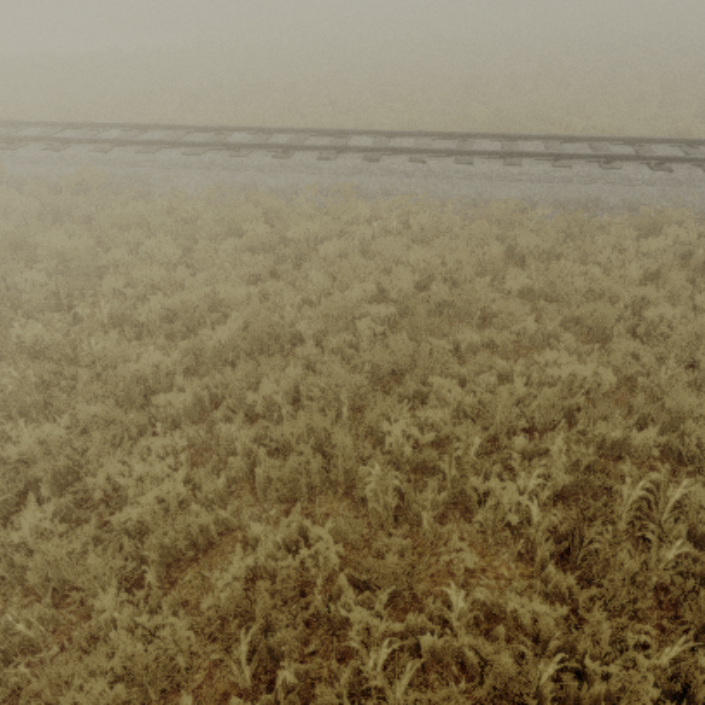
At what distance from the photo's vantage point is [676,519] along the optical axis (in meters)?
5.12

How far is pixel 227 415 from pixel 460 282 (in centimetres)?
417

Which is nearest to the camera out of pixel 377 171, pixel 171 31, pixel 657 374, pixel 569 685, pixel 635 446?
pixel 569 685

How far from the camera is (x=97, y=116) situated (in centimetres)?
1870

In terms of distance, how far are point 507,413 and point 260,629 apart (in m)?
3.26

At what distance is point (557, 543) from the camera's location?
5.12 meters

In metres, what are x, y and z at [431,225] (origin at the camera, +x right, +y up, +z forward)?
(1.47, 2.34, 9.95)

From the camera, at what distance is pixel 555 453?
17.6 feet

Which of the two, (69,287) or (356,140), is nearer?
(69,287)

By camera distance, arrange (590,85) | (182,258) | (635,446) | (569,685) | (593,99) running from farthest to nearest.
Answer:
(590,85), (593,99), (182,258), (635,446), (569,685)

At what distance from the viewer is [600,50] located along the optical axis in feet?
90.2

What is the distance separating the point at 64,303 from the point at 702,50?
34.9 meters

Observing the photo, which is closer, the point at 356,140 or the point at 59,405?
the point at 59,405

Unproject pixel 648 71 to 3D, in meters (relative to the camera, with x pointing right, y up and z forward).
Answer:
(12.64, 11.96, 22.10)

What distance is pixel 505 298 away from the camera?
26.7 feet

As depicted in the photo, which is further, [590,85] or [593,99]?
[590,85]

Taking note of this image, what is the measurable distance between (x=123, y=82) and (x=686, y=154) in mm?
21806

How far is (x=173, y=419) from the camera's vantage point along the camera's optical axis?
21.7 feet

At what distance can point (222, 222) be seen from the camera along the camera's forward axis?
11.2 m

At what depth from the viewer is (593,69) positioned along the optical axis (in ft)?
80.6

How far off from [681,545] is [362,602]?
2.79 meters
